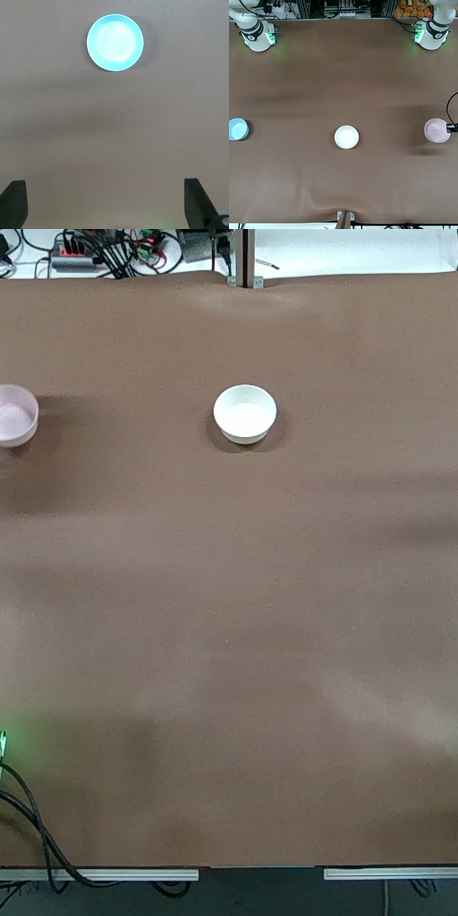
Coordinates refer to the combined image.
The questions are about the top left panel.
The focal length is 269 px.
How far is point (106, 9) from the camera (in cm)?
58.8
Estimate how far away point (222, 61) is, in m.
0.606
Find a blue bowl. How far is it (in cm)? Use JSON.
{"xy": [115, 43], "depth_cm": 59.3}
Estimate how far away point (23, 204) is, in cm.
14.8
